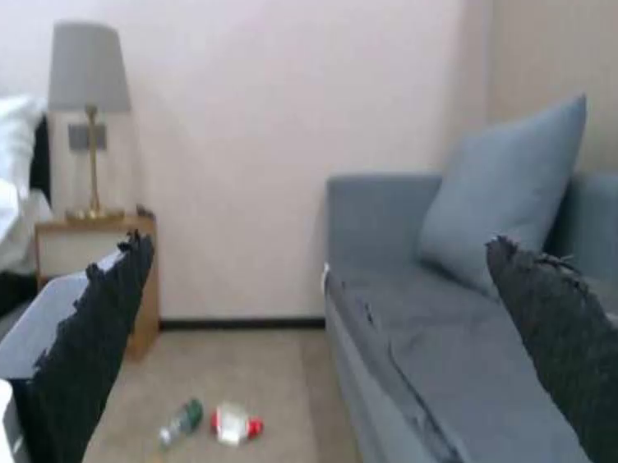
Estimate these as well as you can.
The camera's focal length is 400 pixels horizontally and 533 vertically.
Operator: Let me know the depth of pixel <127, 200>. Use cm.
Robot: 188.6 cm
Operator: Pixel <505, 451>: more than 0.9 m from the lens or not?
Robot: no
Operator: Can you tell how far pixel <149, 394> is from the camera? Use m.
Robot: 1.373 m
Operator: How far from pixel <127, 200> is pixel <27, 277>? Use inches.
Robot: 19.9 in
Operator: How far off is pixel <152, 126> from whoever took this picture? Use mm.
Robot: 1875 mm
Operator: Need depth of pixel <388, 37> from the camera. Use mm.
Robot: 1931 mm
